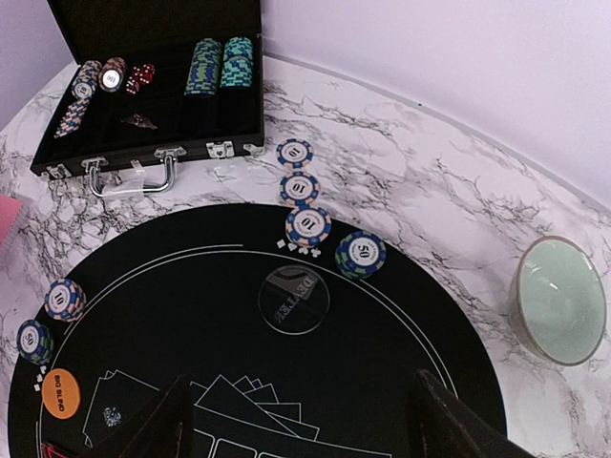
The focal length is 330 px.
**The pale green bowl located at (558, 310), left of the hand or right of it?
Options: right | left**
right

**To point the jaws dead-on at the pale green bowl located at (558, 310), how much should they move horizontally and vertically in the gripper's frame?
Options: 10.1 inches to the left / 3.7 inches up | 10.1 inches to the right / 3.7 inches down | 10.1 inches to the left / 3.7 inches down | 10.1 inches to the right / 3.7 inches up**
10.1 inches to the right / 3.7 inches down

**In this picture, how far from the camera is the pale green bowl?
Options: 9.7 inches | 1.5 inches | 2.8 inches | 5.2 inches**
9.7 inches

